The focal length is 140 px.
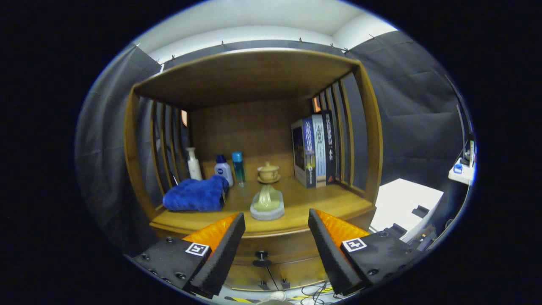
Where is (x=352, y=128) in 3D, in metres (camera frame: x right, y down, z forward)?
(0.202, -0.089, 0.315)

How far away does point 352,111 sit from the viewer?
0.751 meters

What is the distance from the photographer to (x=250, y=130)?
21.16 inches

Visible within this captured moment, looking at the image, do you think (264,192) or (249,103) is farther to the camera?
(249,103)

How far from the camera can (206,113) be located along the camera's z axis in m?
0.501

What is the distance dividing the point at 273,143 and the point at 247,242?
429 millimetres

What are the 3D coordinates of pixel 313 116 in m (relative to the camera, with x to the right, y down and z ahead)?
(0.117, -0.141, 0.385)

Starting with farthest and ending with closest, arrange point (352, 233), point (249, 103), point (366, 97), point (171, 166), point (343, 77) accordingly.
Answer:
point (249, 103), point (171, 166), point (343, 77), point (366, 97), point (352, 233)

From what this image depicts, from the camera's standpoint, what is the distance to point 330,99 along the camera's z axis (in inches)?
15.31

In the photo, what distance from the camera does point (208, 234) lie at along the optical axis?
88 millimetres

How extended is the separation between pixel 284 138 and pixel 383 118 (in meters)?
0.954

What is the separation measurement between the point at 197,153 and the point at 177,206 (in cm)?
31.8

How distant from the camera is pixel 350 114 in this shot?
1.019 feet

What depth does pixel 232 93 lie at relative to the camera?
400 millimetres

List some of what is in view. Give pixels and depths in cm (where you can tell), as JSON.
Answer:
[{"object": "lidded tea cup", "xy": [269, 173], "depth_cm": 48.3}, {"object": "blue towel", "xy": [195, 195], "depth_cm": 28.3}, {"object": "white box", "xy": [406, 203]}, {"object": "cleaning brush", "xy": [266, 203], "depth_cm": 26.9}, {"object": "small dark knob", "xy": [261, 255], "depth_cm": 21.5}]

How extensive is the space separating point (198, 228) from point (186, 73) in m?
0.382

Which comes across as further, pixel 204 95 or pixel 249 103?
pixel 249 103

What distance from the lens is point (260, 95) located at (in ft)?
1.501
